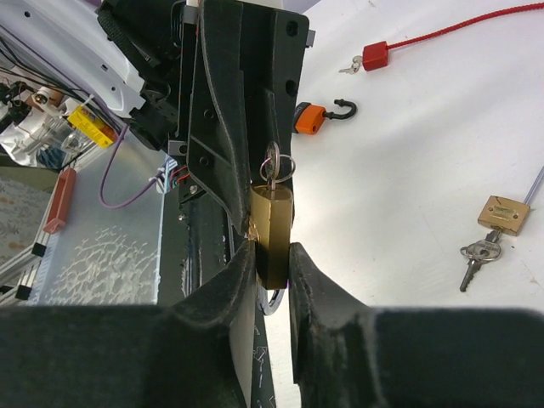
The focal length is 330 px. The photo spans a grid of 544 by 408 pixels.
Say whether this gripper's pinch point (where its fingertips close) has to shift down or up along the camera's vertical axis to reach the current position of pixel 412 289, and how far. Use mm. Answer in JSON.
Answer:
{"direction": "down", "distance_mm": 53}

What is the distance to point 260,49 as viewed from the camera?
0.179 meters

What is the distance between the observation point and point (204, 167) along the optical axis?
0.671ft

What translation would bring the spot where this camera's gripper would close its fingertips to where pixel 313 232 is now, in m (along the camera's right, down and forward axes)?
(0.044, 0.009, 0.231)

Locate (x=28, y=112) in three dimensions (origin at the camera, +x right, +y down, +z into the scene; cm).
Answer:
(-93.5, -36.2, 124.7)

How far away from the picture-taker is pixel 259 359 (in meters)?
0.341

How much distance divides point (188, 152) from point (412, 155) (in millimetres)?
257

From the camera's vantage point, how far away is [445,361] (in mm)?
31

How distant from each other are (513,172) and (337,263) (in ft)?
0.592

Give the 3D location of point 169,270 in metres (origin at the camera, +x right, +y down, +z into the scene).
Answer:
(-0.151, 0.090, 0.477)

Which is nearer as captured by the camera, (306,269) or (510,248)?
(306,269)

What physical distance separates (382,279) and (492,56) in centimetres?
28.1

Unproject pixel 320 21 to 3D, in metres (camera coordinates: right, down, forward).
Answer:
(0.084, -0.341, 0.604)

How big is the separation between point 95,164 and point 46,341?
941mm

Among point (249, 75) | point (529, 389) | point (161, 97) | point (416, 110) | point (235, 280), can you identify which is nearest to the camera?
point (529, 389)

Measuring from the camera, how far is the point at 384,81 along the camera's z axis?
1.438ft

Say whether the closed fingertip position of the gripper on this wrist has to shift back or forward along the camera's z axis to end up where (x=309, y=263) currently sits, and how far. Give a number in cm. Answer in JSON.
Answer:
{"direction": "back", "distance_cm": 3.8}

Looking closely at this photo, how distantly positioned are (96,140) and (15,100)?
656mm

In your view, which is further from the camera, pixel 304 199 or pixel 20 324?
pixel 304 199

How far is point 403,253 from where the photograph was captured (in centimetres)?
31.1

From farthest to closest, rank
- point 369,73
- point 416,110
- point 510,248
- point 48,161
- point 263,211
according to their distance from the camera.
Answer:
point 48,161, point 369,73, point 416,110, point 510,248, point 263,211

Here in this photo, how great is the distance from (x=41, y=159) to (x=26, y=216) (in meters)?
0.821

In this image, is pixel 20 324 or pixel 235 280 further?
pixel 235 280

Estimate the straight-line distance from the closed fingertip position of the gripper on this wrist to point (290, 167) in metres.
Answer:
0.047

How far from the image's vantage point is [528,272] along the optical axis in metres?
0.252

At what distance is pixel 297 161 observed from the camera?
1.487 ft

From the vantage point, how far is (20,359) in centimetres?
3.1
